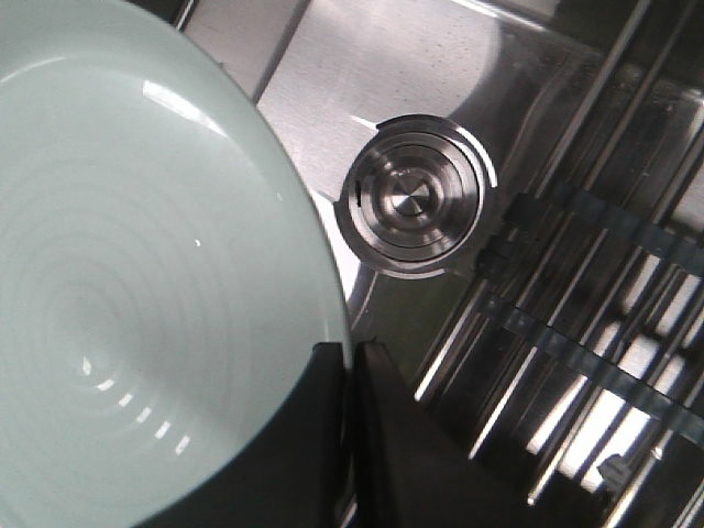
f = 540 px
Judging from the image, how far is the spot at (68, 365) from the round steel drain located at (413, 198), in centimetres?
31.8
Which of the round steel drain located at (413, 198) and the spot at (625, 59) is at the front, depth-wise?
spot at (625, 59)
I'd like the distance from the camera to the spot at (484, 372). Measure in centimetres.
39.5
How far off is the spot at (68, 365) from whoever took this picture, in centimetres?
15.7
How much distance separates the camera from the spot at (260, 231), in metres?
0.135
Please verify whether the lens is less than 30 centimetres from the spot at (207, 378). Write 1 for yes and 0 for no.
1
